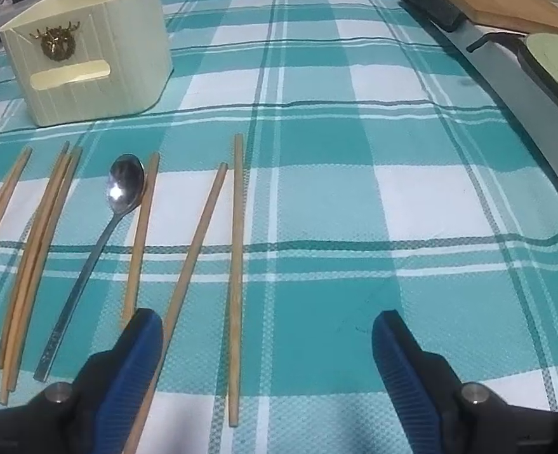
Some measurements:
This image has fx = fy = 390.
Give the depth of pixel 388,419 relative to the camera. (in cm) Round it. roughly 17 centimeters
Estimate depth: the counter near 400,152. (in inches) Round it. roughly 12 inches
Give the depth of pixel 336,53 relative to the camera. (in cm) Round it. roughly 44 centimeters
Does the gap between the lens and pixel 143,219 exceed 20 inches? no
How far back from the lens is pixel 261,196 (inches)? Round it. roughly 11 inches
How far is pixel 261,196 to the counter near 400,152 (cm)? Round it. roughly 12 centimeters
